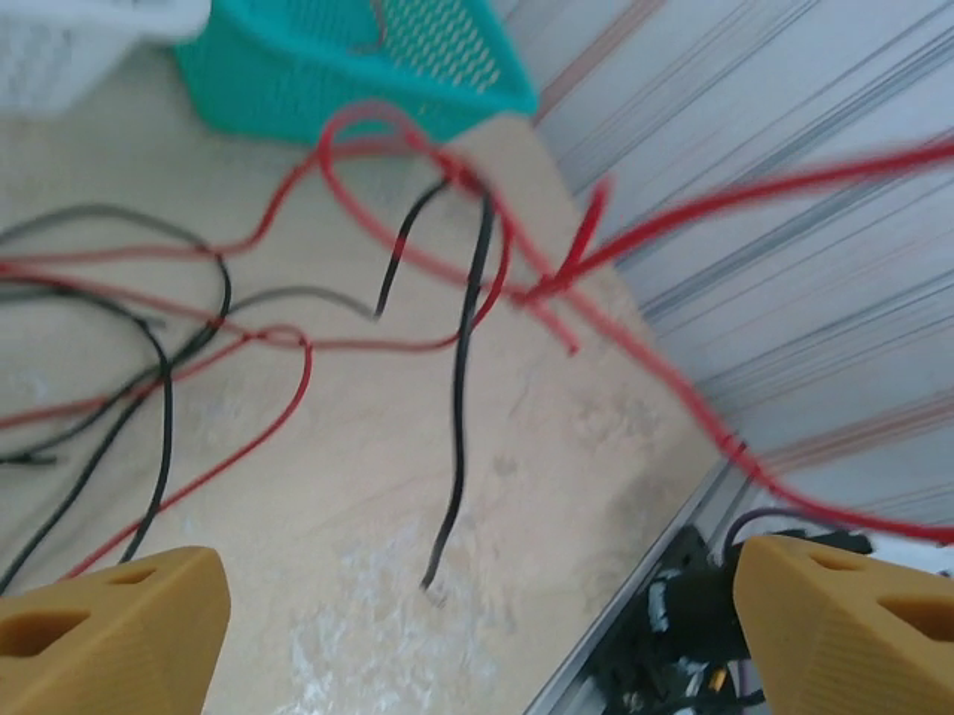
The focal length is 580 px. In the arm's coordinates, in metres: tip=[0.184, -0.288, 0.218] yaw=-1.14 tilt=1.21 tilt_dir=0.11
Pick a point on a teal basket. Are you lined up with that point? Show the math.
Teal basket: pixel (273, 66)
Where the gripper would land if lowered vertically: (125, 681)
Offset right in the image ≈ -0.044 m (measured in the arm's xy plane; from this camera angle, the point appears right of the landing spot)
Offset up in the image ≈ 0.270 m
Image right, in the arm's axes = (cos(yaw), sin(yaw)) = (cos(-1.14), sin(-1.14)) = (0.418, -0.909)
Image up, in the arm's axes = (-sin(yaw), cos(yaw)) = (0.909, 0.418)
Move = offset right × image right + offset up × image up = -0.044 × (0.418, -0.909) + 0.270 × (0.909, 0.418) = (0.227, 0.153) m
Goal = tip + move = (0.184, -0.288) + (0.227, 0.153) = (0.411, -0.135) m
Length of the move = √(0.227² + 0.153²) = 0.274 m
Lined up (within 0.02 m)? 0.274 ≥ 0.02, so no
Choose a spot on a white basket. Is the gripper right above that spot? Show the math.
White basket: pixel (61, 45)
Where the gripper would land if lowered vertically: (125, 681)
Offset right in the image ≈ -0.118 m
Offset up in the image ≈ 0.214 m
Image right, in the arm's axes = (cos(yaw), sin(yaw)) = (cos(-1.14), sin(-1.14)) = (0.418, -0.909)
Image up, in the arm's axes = (-sin(yaw), cos(yaw)) = (0.909, 0.418)
Move = offset right × image right + offset up × image up = -0.118 × (0.418, -0.909) + 0.214 × (0.909, 0.418) = (0.145, 0.197) m
Goal = tip + move = (0.184, -0.288) + (0.145, 0.197) = (0.329, -0.091) m
Length of the move = √(0.145² + 0.197²) = 0.245 m
Lined up (within 0.02 m)? 0.245 ≥ 0.02, so no
